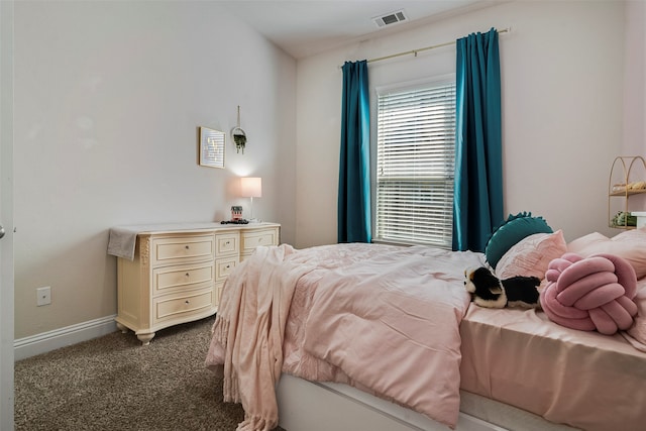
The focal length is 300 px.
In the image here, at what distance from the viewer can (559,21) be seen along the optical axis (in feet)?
8.96

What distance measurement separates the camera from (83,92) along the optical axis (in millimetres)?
2223

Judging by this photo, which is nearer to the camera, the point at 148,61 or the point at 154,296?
the point at 154,296

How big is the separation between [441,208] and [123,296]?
3.14 m

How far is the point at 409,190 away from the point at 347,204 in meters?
0.75

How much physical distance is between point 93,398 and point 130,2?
114 inches

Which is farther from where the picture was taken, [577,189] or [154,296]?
[577,189]

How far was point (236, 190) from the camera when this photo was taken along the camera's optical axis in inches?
135

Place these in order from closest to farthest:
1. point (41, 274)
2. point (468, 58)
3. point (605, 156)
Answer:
point (41, 274), point (605, 156), point (468, 58)

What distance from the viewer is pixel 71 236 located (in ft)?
7.16

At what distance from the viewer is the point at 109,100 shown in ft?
7.75

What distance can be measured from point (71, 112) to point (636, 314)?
10.4ft

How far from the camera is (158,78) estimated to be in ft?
8.77

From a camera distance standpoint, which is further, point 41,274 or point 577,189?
point 577,189

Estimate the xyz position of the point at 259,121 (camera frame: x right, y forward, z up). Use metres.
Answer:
(-0.79, 3.74, 1.17)

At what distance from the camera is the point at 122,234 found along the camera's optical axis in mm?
2262

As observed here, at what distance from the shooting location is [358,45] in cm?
381

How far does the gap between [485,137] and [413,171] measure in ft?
2.62

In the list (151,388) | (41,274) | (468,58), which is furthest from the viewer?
(468,58)

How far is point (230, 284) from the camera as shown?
1625 millimetres

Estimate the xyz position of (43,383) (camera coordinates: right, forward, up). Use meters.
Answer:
(-1.58, 1.69, -0.95)

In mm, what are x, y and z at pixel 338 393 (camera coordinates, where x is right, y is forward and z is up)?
(63, 1196, -710)

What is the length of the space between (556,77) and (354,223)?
2.42 metres
